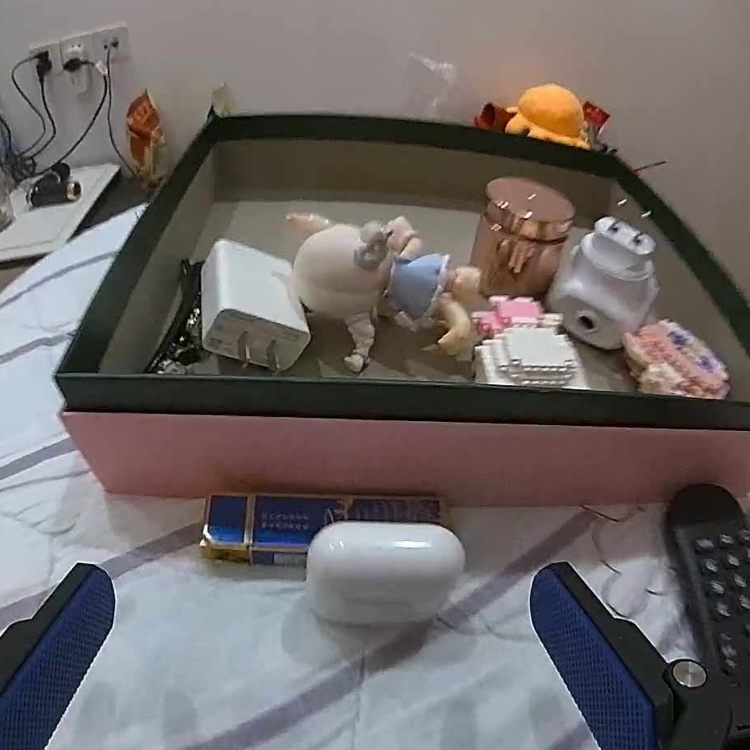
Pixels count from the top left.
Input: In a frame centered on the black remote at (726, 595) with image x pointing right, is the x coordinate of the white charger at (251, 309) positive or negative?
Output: negative
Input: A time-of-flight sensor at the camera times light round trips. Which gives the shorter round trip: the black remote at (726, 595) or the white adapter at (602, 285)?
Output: the black remote
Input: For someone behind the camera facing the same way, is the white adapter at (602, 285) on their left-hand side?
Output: no
